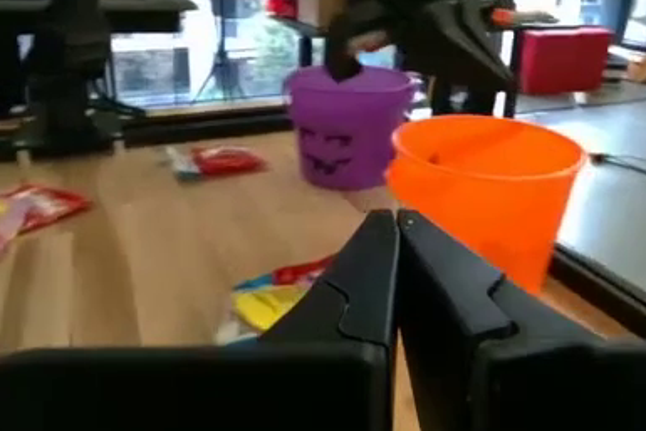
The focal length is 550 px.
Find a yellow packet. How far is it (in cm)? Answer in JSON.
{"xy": [262, 304], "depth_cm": 36.5}
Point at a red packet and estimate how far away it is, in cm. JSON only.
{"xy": [57, 203], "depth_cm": 53.5}
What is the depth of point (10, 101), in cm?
103.5
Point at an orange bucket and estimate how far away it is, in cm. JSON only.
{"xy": [504, 178], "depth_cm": 35.0}
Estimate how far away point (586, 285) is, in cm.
42.3
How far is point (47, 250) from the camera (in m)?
0.467
